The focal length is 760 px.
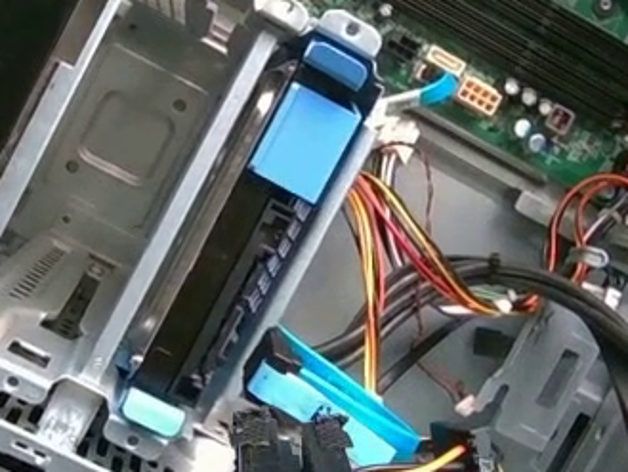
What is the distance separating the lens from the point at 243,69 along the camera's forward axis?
0.197 meters

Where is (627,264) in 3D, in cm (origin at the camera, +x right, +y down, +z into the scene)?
(13.4, 1.2, 34.4)

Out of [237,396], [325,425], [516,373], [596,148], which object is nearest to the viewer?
[325,425]

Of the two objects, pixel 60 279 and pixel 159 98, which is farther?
pixel 159 98

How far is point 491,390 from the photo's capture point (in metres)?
0.328

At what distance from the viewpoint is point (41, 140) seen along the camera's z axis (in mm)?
179

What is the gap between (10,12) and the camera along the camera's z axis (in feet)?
0.545

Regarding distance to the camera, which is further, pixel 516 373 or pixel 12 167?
pixel 516 373

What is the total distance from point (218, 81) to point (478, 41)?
0.387 feet

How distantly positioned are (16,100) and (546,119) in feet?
0.829

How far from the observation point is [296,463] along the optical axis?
0.145 m

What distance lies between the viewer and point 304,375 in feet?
0.695

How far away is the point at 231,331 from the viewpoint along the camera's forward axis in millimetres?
211

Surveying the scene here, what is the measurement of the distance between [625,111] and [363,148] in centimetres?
19.3

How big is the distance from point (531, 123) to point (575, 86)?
25 mm

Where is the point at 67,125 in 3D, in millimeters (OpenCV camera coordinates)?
(-113, -51, 335)

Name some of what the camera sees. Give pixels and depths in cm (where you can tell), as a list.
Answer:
- disk (226,279): 20.7 cm
- curved blue cable (334,396)

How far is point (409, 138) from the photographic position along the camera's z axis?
347 millimetres
